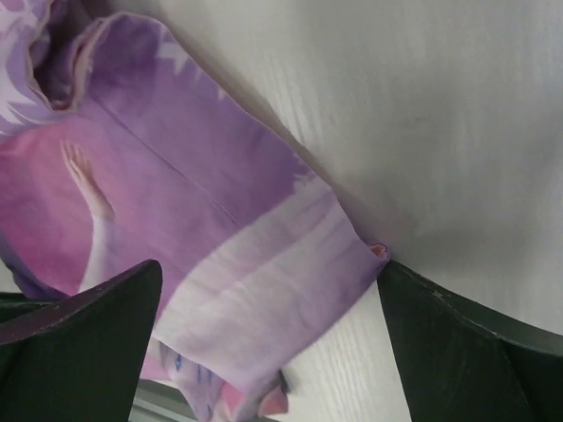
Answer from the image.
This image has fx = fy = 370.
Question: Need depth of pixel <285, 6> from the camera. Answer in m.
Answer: 0.117m

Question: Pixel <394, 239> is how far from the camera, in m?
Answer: 0.133m

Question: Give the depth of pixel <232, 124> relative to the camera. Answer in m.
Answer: 0.144m

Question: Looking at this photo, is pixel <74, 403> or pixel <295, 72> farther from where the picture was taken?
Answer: Pixel <295, 72>

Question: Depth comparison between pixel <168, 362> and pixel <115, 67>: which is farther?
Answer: Pixel <168, 362>

